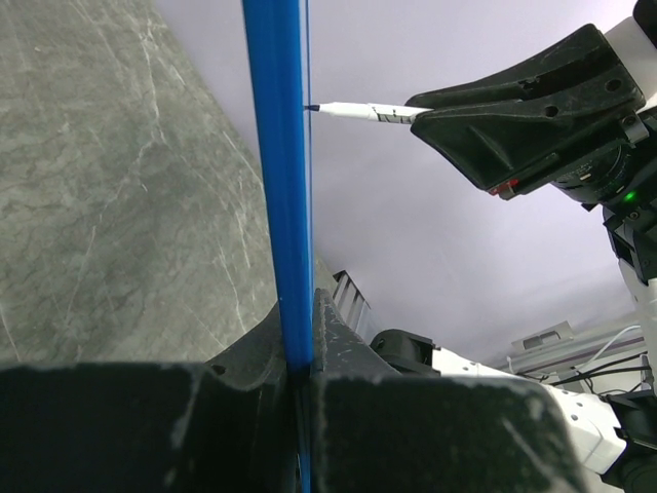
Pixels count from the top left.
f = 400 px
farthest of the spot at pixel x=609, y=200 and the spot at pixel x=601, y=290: The spot at pixel x=601, y=290.
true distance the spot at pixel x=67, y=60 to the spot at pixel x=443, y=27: 47cm.
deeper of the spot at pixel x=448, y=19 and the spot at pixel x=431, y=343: The spot at pixel x=448, y=19.
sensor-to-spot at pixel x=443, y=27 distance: 56cm.
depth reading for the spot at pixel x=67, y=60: 40cm.
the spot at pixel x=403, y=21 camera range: 56cm.
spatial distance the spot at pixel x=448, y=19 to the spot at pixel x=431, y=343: 44cm.
